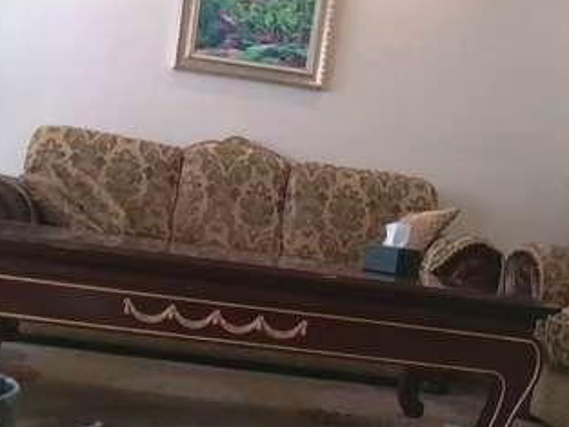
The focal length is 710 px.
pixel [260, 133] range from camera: 3.87 metres.
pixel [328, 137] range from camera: 3.91 metres.
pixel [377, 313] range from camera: 1.79 metres.
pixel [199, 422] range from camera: 2.09 metres.
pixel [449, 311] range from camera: 1.81 metres.
